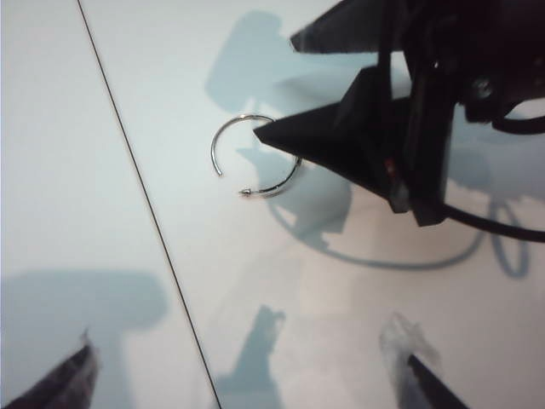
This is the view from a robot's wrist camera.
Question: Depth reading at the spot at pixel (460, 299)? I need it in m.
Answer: 0.235

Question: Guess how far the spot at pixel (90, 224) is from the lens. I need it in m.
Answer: 0.209

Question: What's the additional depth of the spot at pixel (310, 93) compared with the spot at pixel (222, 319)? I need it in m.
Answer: 0.051

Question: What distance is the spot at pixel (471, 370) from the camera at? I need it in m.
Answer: 0.224

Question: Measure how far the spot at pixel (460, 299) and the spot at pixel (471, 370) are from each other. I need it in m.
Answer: 0.040

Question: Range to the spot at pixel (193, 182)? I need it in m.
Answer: 0.227

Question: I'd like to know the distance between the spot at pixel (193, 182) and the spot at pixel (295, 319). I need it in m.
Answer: 0.098

